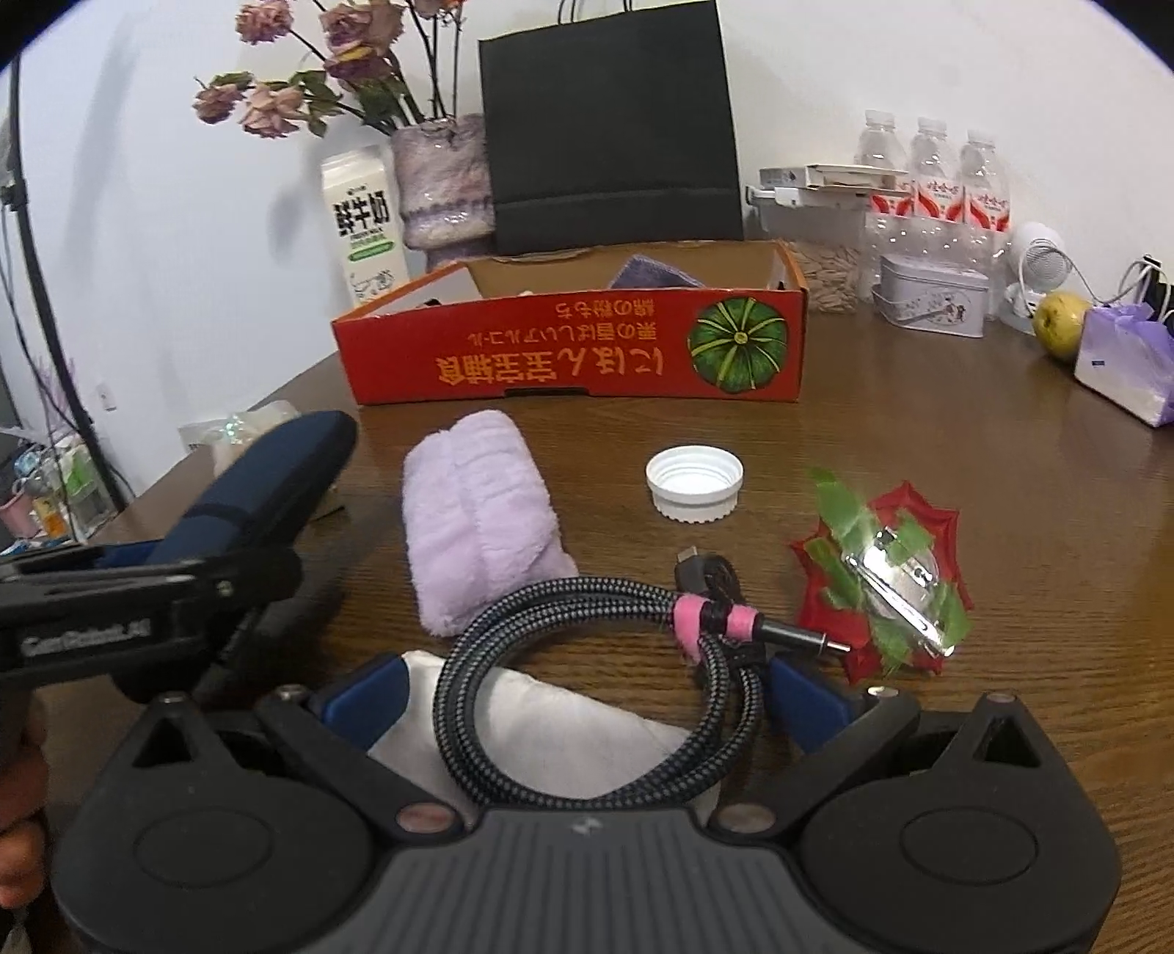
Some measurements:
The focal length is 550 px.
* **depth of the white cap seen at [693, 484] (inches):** 9
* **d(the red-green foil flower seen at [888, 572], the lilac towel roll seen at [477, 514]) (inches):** 5
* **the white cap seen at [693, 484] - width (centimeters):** 4
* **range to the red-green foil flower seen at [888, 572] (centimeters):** 14
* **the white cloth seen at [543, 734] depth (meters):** 0.14
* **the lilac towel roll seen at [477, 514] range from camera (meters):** 0.18
